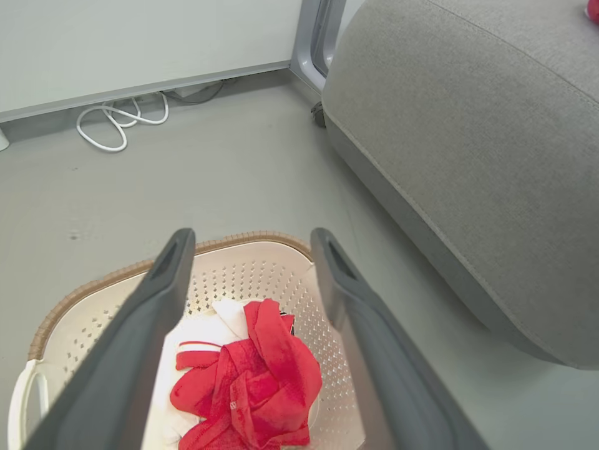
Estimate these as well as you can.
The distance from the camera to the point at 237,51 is 25.6 in.
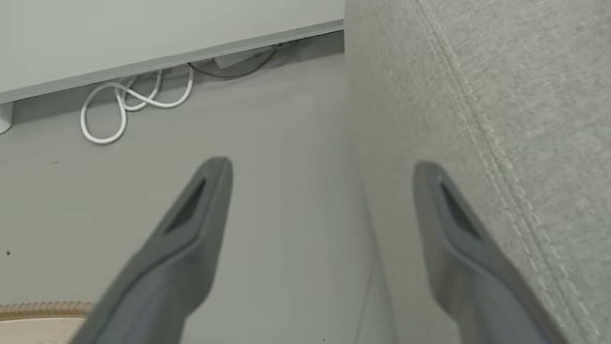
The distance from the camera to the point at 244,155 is 26.6 in.
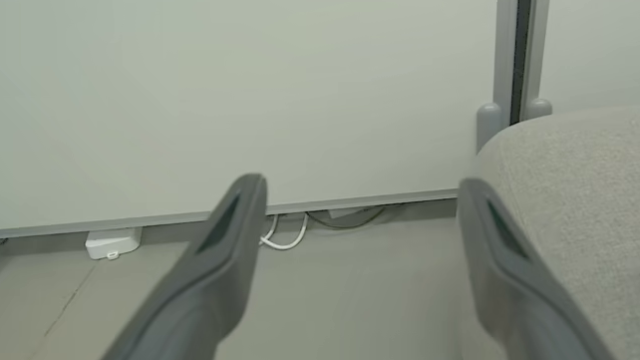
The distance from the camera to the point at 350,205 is 34.9 in.
